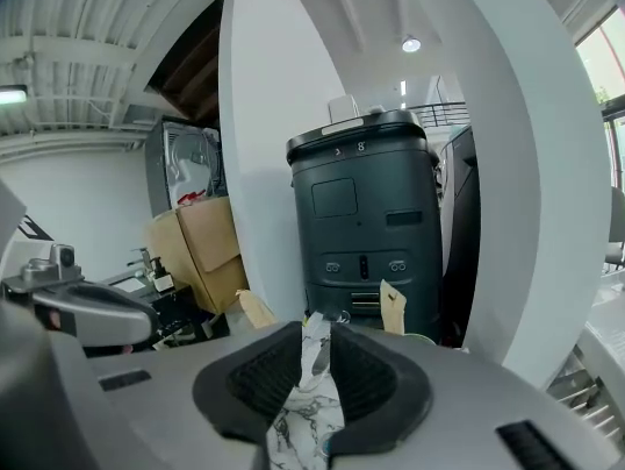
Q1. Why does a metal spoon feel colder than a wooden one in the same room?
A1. Metal conducts heat away from your hand faster than wood does.

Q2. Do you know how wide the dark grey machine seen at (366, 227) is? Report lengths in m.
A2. 0.513

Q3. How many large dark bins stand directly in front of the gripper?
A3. One

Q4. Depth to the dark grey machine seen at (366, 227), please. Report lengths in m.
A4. 0.562

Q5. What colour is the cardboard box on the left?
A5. Brown

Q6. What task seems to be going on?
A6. The gripper seems to be handling a crumpled, marble-patterned piece of material, perhaps to throw it away.

